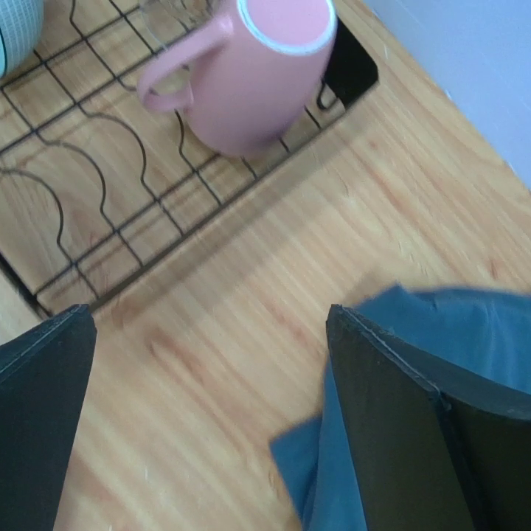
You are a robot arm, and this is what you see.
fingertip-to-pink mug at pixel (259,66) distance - 18.0 centimetres
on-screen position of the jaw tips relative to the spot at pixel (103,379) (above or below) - above
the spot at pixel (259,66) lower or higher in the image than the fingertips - higher
